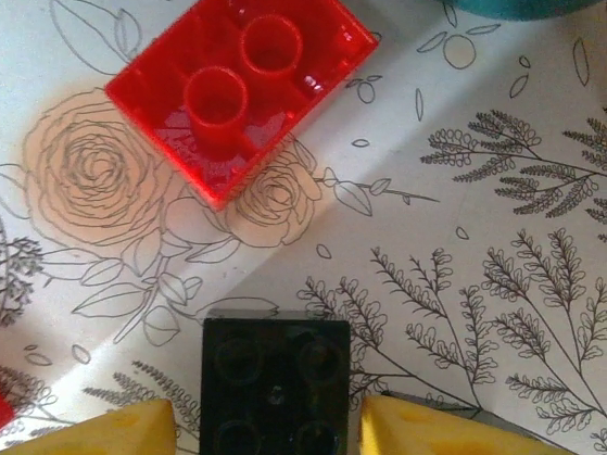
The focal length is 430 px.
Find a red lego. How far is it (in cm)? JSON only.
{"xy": [240, 95], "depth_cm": 8.6}
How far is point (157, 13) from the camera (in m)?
0.106
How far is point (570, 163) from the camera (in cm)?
11.5
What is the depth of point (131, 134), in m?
0.106
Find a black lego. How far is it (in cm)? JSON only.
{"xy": [276, 405], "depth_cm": 8.8}
